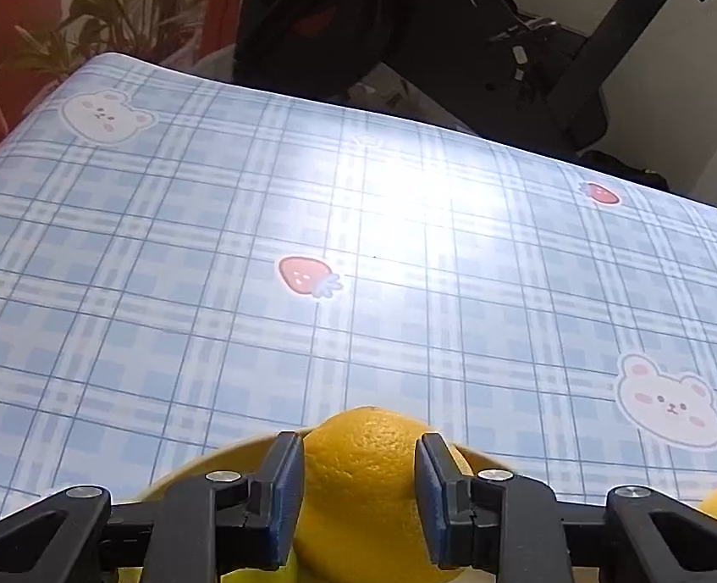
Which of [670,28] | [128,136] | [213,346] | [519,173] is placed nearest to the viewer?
[213,346]

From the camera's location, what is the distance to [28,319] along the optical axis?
24.5 cm

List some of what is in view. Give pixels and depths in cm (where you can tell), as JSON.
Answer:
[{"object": "blue plaid cloth", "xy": [367, 251], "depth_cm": 31.5}, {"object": "yellow lemon", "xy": [378, 501], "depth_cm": 16.5}, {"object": "yellow plate", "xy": [250, 455]}]

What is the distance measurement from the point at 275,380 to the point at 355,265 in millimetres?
80

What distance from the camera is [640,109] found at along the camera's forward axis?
1173 millimetres

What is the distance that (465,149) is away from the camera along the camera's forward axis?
0.405 metres

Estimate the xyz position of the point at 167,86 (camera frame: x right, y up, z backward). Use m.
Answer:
(-0.128, 0.137, -0.395)

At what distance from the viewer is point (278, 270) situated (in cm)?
29.4

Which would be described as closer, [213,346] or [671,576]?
[671,576]

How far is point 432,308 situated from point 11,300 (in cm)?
19.3

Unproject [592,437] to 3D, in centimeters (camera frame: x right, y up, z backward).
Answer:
(10.4, -6.4, -26.1)

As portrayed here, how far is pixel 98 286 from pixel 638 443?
0.833 feet

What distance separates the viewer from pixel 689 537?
8.0 centimetres

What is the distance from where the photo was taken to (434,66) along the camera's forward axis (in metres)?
1.057

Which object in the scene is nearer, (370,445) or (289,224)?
(370,445)

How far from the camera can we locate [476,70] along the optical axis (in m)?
1.014

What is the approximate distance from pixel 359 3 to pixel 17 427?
97.4 cm

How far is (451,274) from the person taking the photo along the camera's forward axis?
12.41 inches
